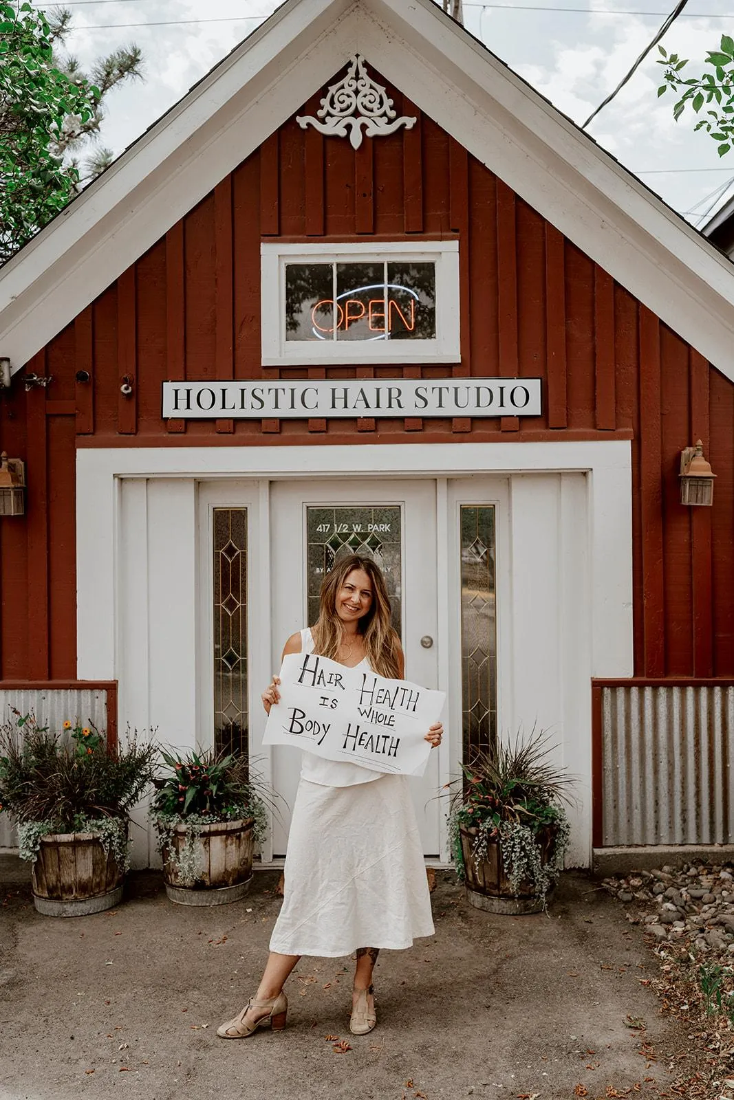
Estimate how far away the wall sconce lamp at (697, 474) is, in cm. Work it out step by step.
Edges: (698, 441), (698, 507)
Real size ≈ 39.4 cm
Apparent size = 507 − 441 = 66 px
Focal length ≈ 890 px
Depth = focal length × real size ÷ apparent size = 890 × 39.4 ÷ 66 = 531.3 cm
